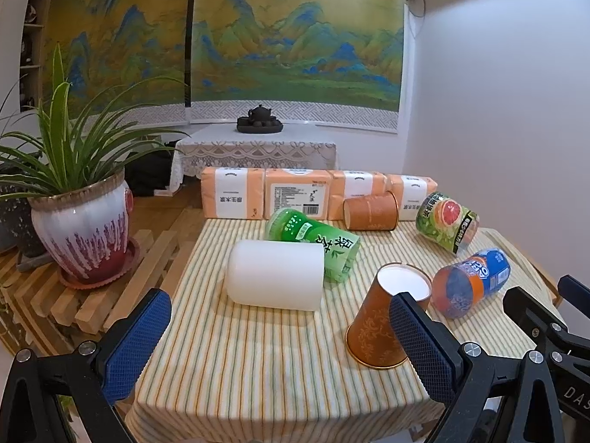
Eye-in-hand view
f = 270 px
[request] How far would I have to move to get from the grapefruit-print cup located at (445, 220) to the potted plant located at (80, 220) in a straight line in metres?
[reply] 0.512
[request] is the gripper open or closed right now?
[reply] the gripper is open.
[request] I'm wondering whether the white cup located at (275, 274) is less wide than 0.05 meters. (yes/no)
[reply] No
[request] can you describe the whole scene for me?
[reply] it's an indoor room with a cloth-covered table holding several cylindrical containers, some standing and some on their sides, with a row of orange packs along the back. a leafy plant in a red and white pot sits on a wooden slatted stand to the left. behind it all there's a dark teapot on a lace-covered table and big landscape paintings in green and blue.
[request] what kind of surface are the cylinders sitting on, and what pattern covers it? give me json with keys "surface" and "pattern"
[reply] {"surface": "table with a cloth", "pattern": "stripes"}
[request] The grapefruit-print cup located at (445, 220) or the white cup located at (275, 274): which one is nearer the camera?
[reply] white cup
